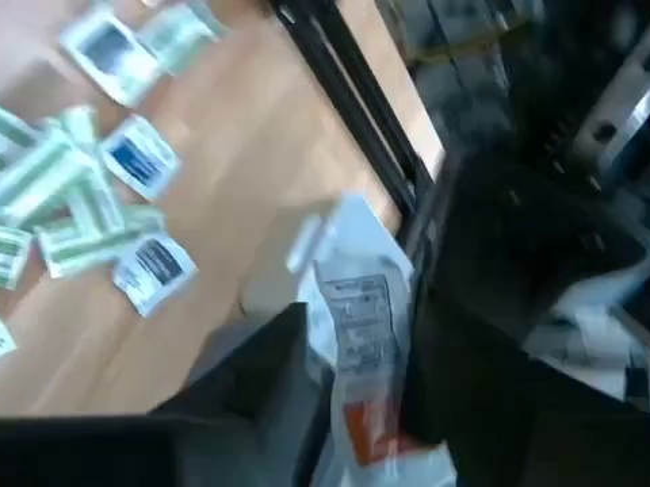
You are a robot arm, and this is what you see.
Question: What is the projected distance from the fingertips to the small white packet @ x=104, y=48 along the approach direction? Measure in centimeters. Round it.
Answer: 24 cm

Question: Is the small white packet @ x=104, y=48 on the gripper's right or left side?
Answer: left

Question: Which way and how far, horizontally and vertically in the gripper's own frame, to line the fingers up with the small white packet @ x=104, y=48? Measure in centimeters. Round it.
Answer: left by 17 cm, up by 8 cm

